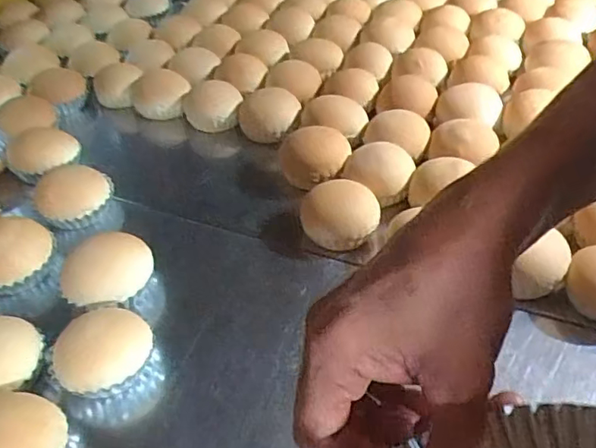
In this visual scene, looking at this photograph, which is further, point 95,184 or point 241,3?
point 241,3

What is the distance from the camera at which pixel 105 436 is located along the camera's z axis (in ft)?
1.718

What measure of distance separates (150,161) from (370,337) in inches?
29.10

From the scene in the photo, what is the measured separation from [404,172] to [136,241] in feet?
1.091

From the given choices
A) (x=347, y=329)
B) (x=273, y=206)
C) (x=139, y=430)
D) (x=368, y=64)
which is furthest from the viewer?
(x=368, y=64)

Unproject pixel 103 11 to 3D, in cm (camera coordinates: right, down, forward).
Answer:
(-36.7, -40.0, 106.9)

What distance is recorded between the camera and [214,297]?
620mm

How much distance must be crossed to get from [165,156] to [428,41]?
47.2 centimetres

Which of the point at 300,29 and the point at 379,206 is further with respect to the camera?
the point at 300,29

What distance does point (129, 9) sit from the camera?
1.073 meters

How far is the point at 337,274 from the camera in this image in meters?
0.644

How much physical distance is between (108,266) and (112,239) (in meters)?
0.031

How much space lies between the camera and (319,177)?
70.5 centimetres

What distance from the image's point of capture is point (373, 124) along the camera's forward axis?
2.588ft

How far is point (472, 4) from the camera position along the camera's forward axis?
101.6 cm

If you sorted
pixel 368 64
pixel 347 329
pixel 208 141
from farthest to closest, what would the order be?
pixel 368 64 → pixel 208 141 → pixel 347 329

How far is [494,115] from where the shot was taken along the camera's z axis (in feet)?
2.772

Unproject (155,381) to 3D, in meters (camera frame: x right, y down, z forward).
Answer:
(-0.143, 0.158, 0.568)

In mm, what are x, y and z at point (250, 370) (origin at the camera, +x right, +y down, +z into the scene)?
(-47, 145, 564)

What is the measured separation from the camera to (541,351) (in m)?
0.583

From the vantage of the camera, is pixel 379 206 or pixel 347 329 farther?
pixel 379 206

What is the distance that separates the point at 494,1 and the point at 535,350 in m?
0.698

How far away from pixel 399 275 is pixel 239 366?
36.9 centimetres
